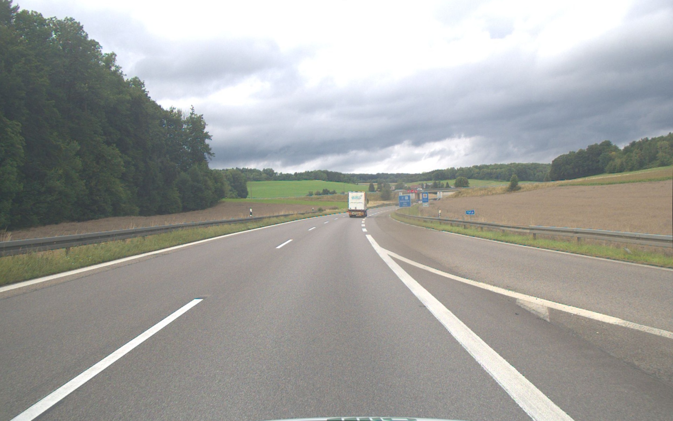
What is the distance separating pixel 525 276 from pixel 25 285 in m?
10.7

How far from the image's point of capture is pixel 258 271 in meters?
13.6

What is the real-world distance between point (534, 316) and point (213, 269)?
8199 mm

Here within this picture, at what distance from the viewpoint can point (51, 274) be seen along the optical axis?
42.0ft

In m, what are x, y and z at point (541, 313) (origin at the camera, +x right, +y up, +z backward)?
(2.97, -1.51, -8.41)

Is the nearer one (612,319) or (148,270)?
(612,319)

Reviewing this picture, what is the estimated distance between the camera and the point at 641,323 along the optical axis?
7.61m

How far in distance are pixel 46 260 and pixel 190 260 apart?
4123 mm

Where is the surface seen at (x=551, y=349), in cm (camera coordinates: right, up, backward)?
(231, -150, -626)

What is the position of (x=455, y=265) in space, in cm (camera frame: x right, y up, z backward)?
(314, -153, -1565)

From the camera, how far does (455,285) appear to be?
11.6 meters

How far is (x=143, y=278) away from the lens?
12.3 metres

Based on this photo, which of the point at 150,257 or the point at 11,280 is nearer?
the point at 11,280

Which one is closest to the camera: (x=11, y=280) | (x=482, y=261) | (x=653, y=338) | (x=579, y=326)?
(x=653, y=338)

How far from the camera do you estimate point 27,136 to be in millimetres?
78290

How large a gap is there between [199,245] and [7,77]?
61.6 meters

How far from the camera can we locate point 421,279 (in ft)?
40.9

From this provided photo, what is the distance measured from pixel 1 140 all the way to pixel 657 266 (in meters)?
75.1

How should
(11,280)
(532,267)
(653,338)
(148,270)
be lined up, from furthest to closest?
(532,267) > (148,270) > (11,280) > (653,338)

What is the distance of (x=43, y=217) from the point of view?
7766 cm

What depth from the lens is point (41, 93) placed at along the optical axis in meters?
78.0

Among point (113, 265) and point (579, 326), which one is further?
point (113, 265)

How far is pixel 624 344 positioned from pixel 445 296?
3.88 m
